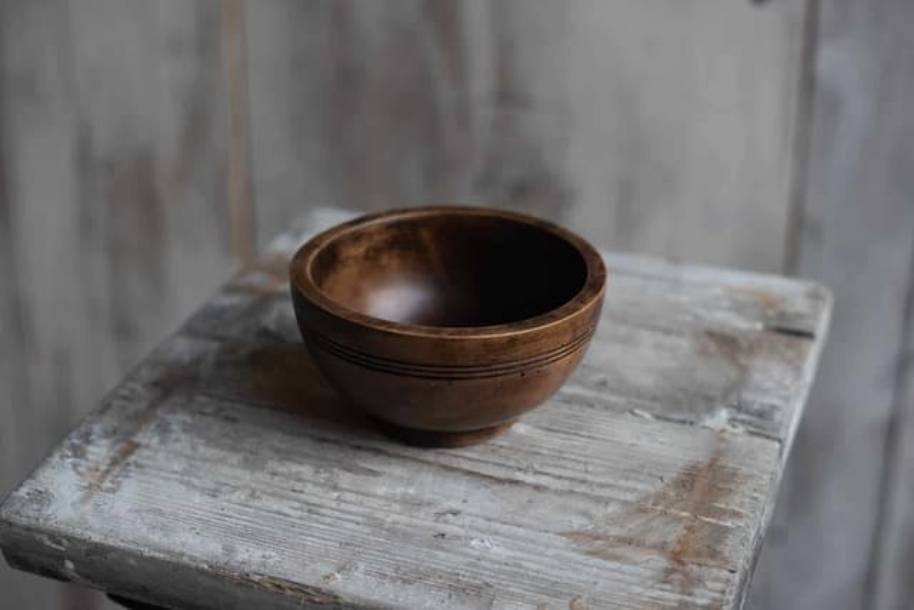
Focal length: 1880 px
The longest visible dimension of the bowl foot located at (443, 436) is 62 millimeters.
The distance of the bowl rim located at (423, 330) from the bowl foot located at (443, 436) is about 77 millimeters.
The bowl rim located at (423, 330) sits 845 millimeters from the camera.
